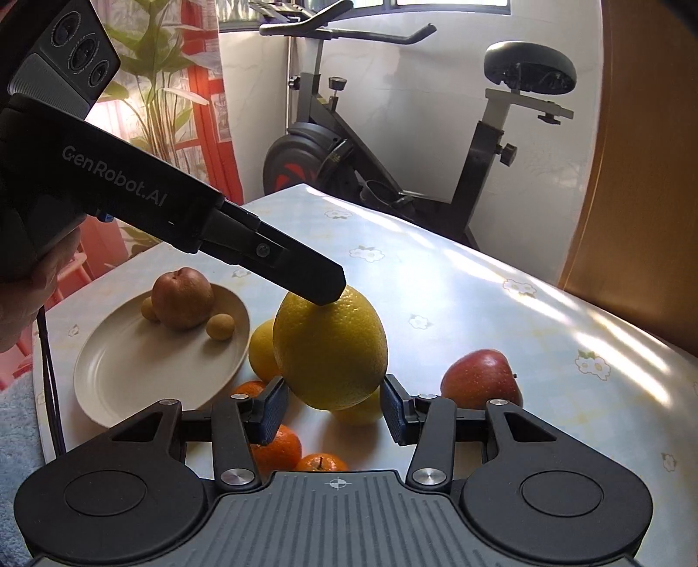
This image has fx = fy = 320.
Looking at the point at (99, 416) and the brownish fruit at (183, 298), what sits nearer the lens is the point at (99, 416).
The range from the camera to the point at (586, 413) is 21.5 cm.
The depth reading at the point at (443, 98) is 87.1 cm.
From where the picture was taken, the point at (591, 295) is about 35.6 cm away.
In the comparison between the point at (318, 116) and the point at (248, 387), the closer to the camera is the point at (248, 387).
